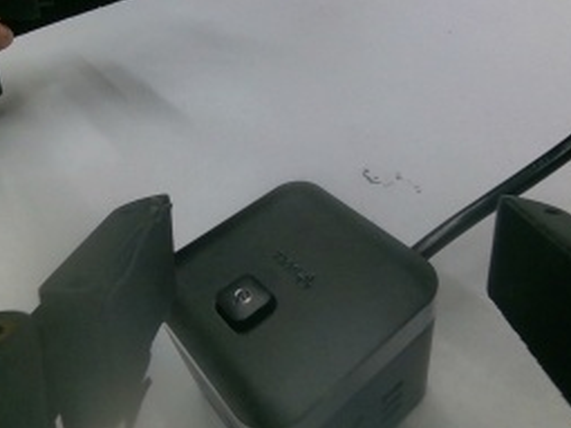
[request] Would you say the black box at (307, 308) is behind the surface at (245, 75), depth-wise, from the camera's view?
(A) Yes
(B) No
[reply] B
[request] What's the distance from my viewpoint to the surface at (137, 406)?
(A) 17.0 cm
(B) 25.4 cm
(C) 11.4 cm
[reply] A
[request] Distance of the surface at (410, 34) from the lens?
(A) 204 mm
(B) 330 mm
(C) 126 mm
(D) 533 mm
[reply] B
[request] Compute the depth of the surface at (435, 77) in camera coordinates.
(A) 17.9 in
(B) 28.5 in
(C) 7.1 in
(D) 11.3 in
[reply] D
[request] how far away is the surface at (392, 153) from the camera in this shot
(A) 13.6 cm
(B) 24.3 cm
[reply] B
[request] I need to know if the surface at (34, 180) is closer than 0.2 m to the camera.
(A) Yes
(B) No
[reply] B
